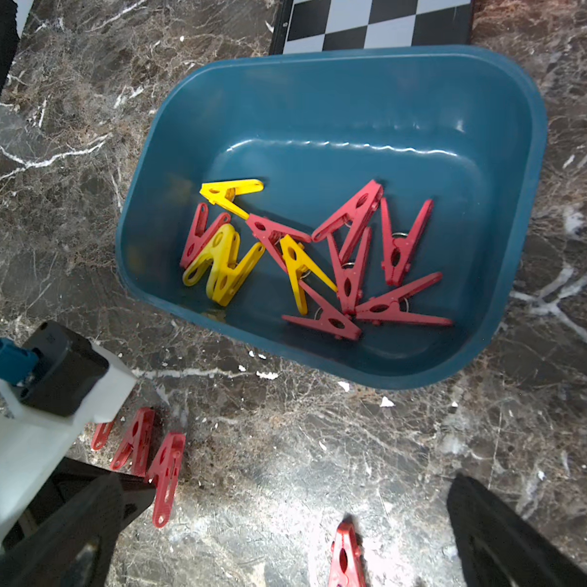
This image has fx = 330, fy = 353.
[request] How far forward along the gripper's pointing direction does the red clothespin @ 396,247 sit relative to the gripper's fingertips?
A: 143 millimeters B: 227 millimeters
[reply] A: 143 millimeters
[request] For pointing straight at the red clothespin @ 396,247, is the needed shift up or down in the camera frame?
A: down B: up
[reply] B: up
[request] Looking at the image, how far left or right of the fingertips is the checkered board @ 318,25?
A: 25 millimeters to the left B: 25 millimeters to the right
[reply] B: 25 millimeters to the right
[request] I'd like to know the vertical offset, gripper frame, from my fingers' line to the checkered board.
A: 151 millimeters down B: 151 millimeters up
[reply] B: 151 millimeters up
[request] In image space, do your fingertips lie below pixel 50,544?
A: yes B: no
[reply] B: no
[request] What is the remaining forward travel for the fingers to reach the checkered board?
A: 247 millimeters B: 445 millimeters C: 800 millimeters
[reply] A: 247 millimeters
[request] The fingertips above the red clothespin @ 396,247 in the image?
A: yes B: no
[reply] B: no
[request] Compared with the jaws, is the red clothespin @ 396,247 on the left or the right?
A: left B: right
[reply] B: right
